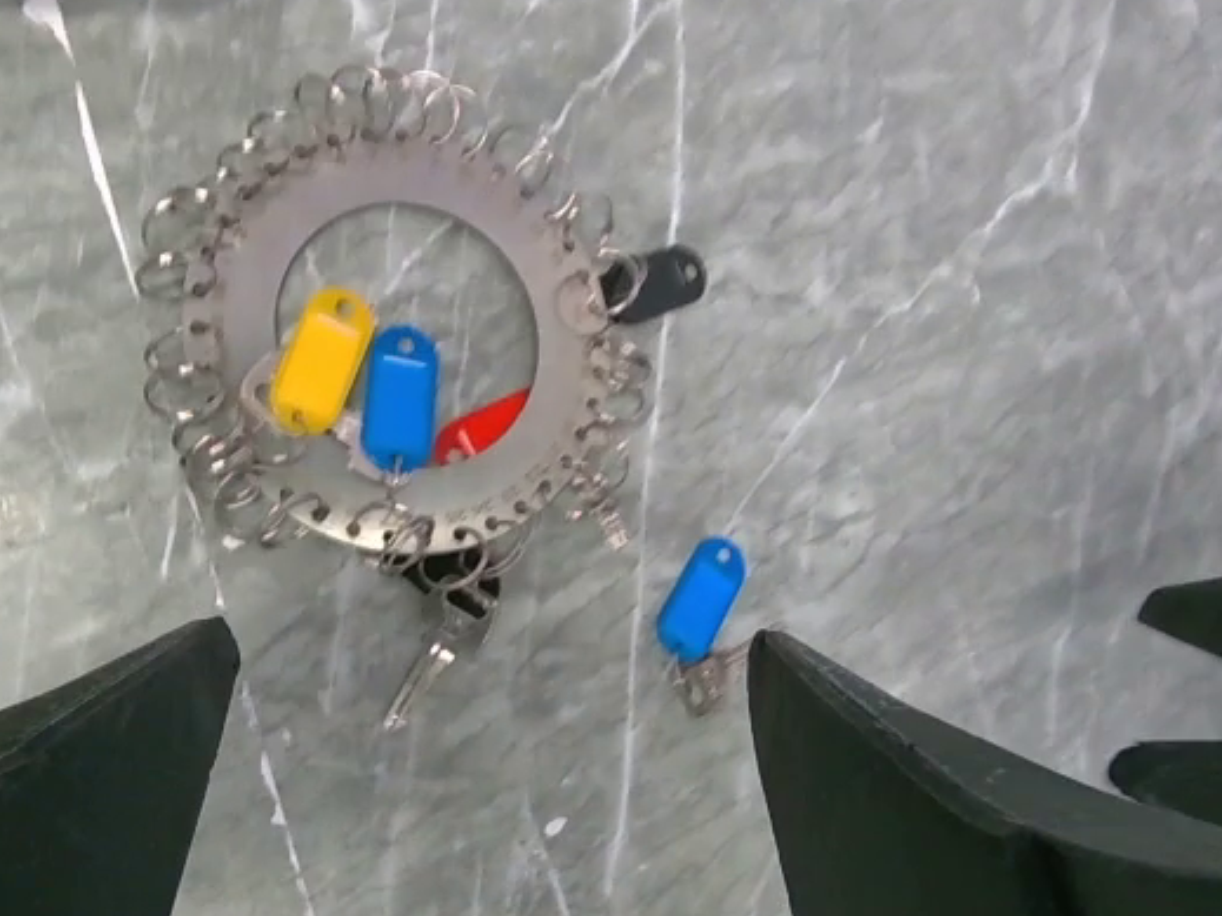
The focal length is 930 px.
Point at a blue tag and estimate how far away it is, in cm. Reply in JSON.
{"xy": [700, 601], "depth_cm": 33.3}
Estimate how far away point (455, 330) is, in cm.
30.6
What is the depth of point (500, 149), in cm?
31.6
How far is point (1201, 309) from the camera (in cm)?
46.5
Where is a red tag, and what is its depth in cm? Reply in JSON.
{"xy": [469, 434], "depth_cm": 30.5}
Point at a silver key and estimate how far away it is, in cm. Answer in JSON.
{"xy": [460, 634], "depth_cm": 30.2}
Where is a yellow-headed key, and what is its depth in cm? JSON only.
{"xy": [323, 354], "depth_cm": 27.7}
